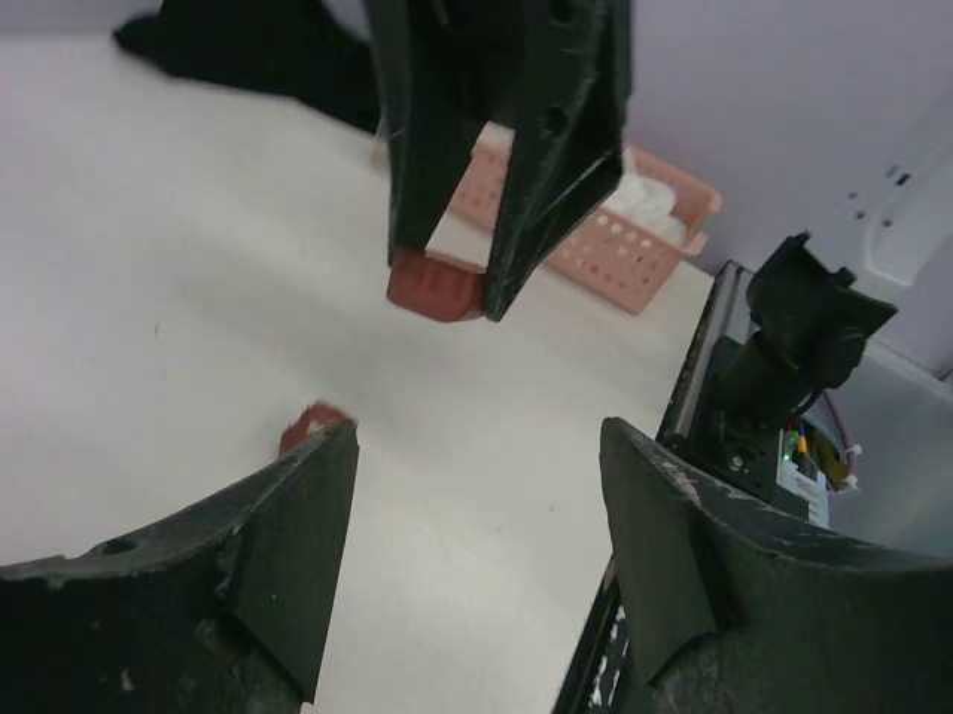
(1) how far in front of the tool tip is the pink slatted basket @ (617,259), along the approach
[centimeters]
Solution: 33.3
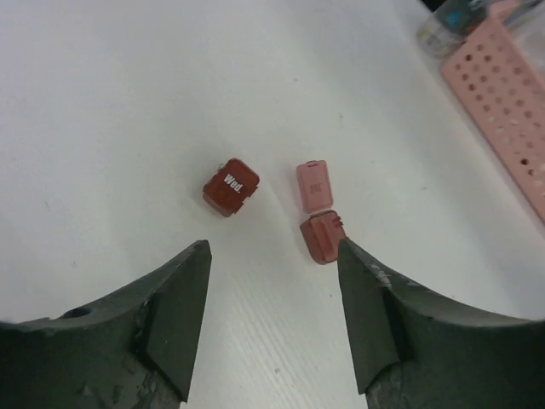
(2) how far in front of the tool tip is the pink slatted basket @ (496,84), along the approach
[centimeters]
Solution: 24.9
